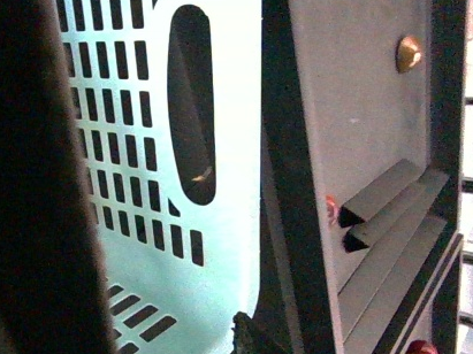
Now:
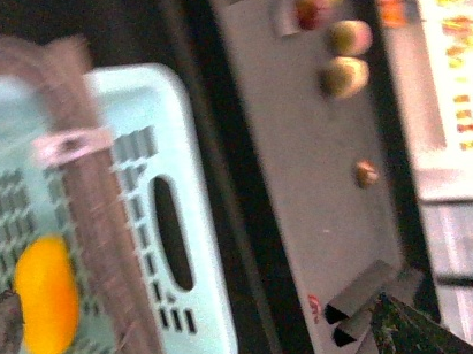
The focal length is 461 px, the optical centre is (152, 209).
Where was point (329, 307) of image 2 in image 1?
[344, 209]
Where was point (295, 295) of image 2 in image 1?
[312, 195]
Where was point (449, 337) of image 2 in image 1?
on the gripper
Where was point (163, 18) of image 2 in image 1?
out of view
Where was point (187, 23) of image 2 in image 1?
out of view
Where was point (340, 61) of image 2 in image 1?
out of view
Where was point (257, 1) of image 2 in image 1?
out of view
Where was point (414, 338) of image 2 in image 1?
on the gripper
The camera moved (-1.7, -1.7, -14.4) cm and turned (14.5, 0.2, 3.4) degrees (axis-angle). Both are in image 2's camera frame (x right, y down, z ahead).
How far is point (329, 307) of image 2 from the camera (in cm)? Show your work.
In image 1: (344, 209)
Lens distortion: small
With the camera's turn undone = (344, 209) rotated by (-14.5, -0.2, -3.4) degrees = (351, 316)
Shift in x = 351 - 329 = 22 px
Pixels from centre = 351 - 152 = 199 px
Depth = (focal length · move right - pixels from centre · move ahead) / shift = (461 · (-1.7) - 199 · (-14.4)) / 22 = (-783.7 - (-2865.6)) / 22 = 2081.9 / 22 = 94.6 cm
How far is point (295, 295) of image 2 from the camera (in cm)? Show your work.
In image 1: (312, 195)
Lens distortion: small
With the camera's turn undone = (312, 195) rotated by (-14.5, -0.2, -3.4) degrees = (316, 303)
Shift in x = 316 - 295 = 21 px
Pixels from centre = 316 - 152 = 164 px
Depth = (focal length · move right - pixels from centre · move ahead) / shift = (461 · (-1.7) - 164 · (-14.4)) / 21 = (-783.7 - (-2361.6)) / 21 = 1577.9 / 21 = 75.1 cm
